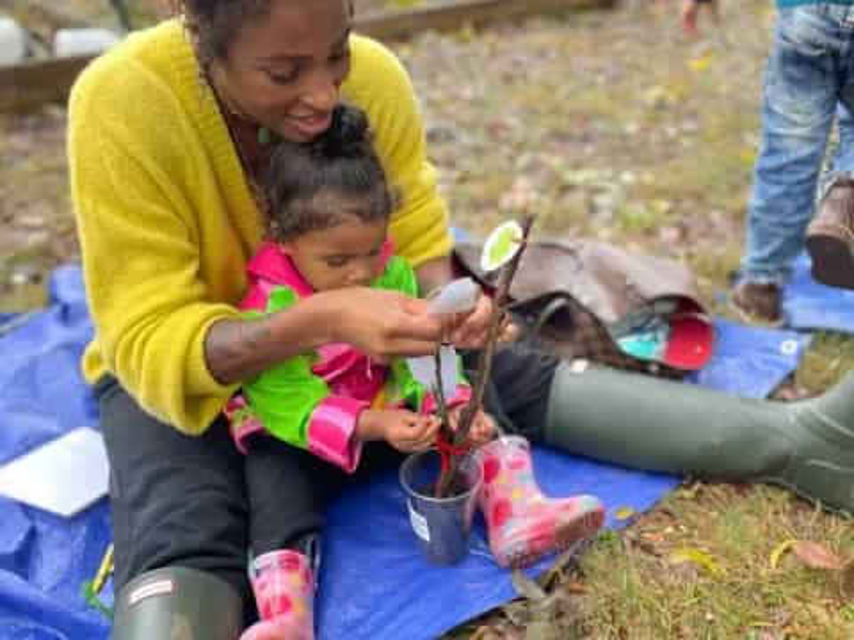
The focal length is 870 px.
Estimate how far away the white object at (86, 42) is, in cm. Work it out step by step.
Edges: (52, 44), (119, 38)
Actual size ≈ 35.1 cm
Size in the image = √((119 − 52)² + (44 − 38)²) = 67 px
Depth = focal length × actual size / size in the image = 870 × 35.1 / 67 = 455.8 cm
